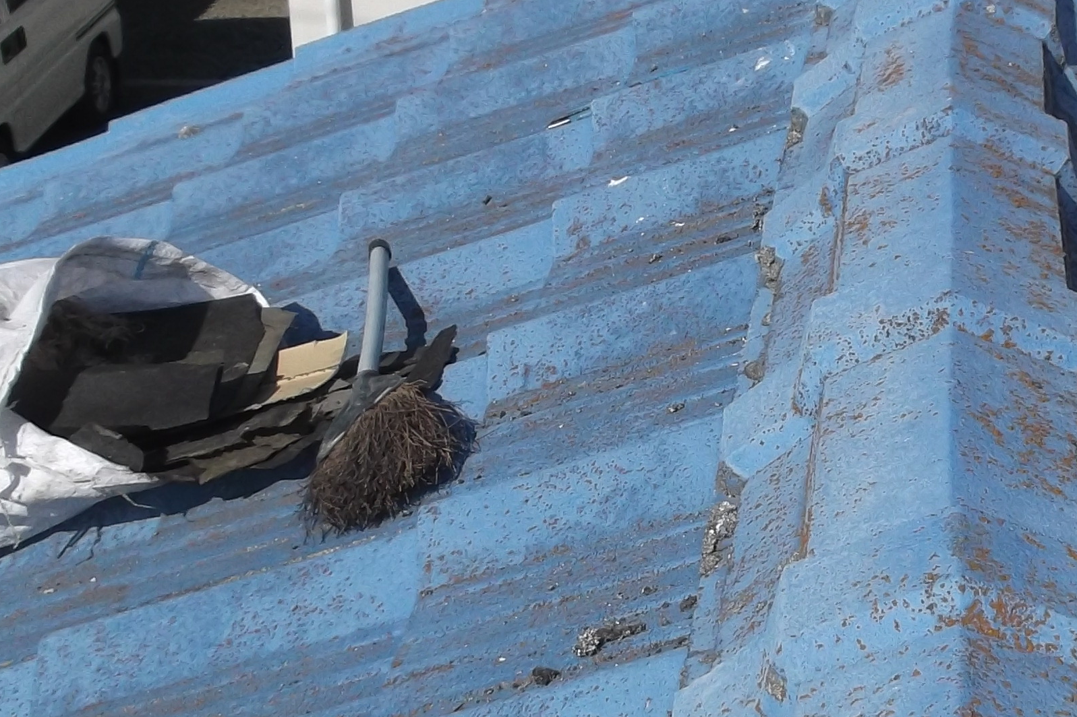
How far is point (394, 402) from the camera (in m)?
2.828
